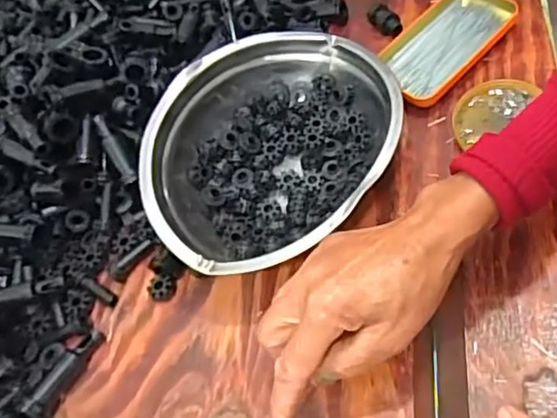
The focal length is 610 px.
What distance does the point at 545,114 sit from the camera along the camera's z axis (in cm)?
35.7

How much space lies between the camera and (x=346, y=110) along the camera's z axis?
525 millimetres

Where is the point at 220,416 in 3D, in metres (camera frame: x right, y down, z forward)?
(-0.034, 0.137, 0.441)

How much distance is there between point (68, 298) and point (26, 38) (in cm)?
27.8

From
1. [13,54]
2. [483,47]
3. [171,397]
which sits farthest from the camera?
[13,54]

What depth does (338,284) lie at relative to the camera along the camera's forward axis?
360 mm

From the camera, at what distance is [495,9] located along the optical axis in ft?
1.81

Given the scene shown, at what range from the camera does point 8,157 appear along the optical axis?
0.57 metres

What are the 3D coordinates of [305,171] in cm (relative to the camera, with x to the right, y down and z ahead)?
(2.4, -3.1, 50.9)

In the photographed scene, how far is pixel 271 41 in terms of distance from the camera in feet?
1.73

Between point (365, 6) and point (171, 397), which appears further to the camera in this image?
point (365, 6)

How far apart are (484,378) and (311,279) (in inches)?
5.26

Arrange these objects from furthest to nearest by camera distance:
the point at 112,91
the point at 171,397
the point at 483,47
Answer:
the point at 112,91
the point at 483,47
the point at 171,397

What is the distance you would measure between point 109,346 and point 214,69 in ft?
0.74

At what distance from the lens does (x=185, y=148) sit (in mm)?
541

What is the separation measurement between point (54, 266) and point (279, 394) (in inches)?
9.94

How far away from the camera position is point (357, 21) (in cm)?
60.4

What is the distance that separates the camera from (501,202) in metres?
0.35

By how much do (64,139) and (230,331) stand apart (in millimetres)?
216

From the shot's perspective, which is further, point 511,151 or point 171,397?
point 171,397

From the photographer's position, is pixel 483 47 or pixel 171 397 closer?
pixel 171 397

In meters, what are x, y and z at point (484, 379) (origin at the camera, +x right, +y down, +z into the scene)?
(0.134, 0.112, 0.390)

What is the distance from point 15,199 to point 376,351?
13.53 inches
